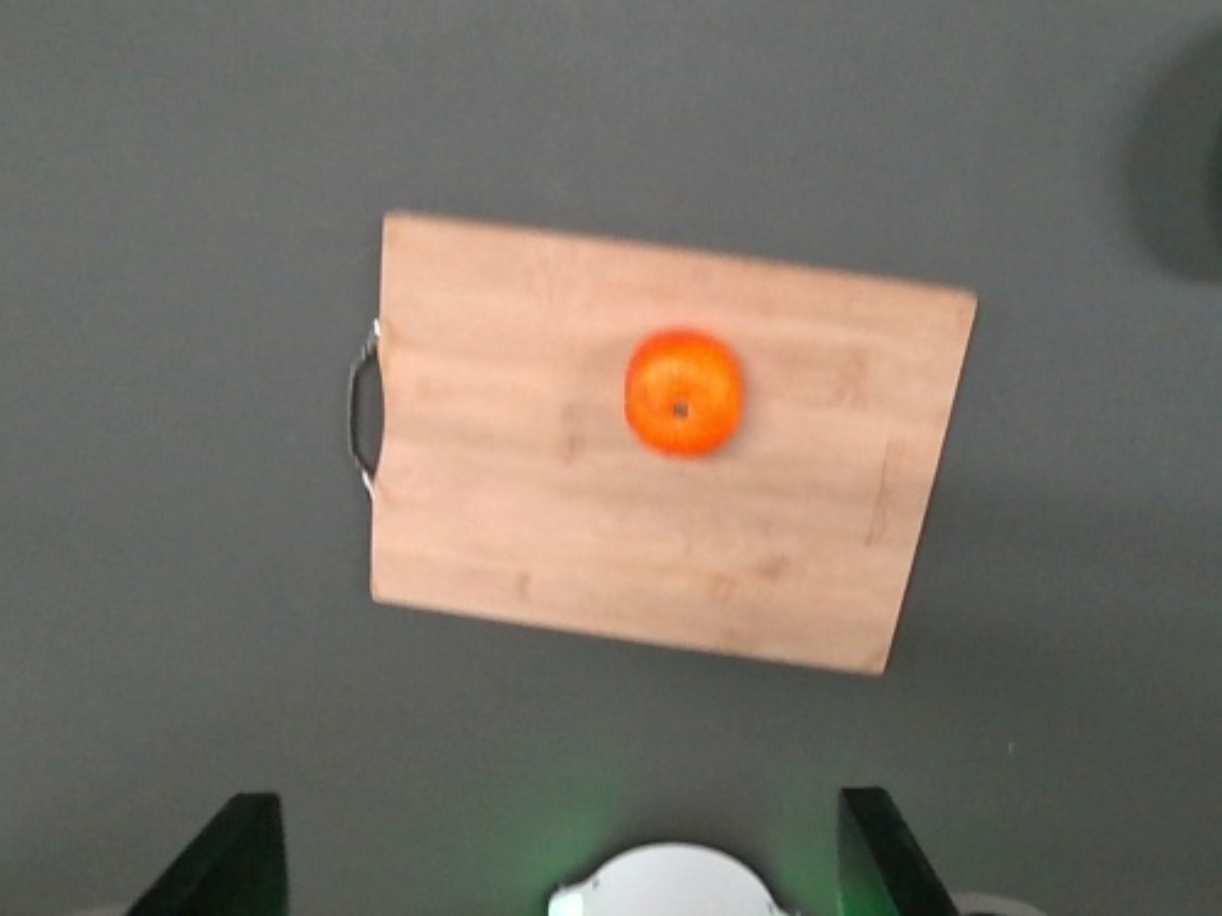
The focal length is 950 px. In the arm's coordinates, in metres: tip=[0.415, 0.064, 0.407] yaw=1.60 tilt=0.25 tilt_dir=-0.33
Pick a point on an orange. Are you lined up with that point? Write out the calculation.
Orange: pixel (684, 378)
Spot straight below the gripper: (660, 402)
Offset right in the image ~ 0.012 m
Offset up in the image ~ 0.013 m
Image right, in the arm's axes = (cos(yaw), sin(yaw)) = (cos(1.60), sin(1.60)) = (-0.029, 1.000)
Image up, in the arm's axes = (-sin(yaw), cos(yaw)) = (-1.000, -0.029)
Move = offset right * image right + offset up * image up = 0.012 * (-0.029, 1.000) + 0.013 * (-1.000, -0.029) = (-0.013, 0.012) m
Goal = tip + move = (0.415, 0.064) + (-0.013, 0.012) = (0.402, 0.076) m
Distance to move = sqrt((-0.013)**2 + 0.012**2) = 0.018 m
Lined up (within 0.02 m)? 0.018 < 0.02, so yes
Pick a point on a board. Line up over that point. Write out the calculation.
Board: pixel (522, 505)
Spot straight below the gripper: (660, 402)
Offset right in the image ~ -0.087 m
Offset up in the image ~ -0.075 m
Image right, in the arm's axes = (cos(yaw), sin(yaw)) = (cos(1.60), sin(1.60)) = (-0.029, 1.000)
Image up, in the arm's axes = (-sin(yaw), cos(yaw)) = (-1.000, -0.029)
Move = offset right * image right + offset up * image up = -0.087 * (-0.029, 1.000) + (-0.075) * (-1.000, -0.029) = (0.078, -0.085) m
Goal = tip + move = (0.415, 0.064) + (0.078, -0.085) = (0.493, -0.021) m
Distance to move = sqrt(0.078**2 + (-0.085)**2) = 0.115 m
Lined up before moving (within 0.02 m)? 0.115 >= 0.02, so no
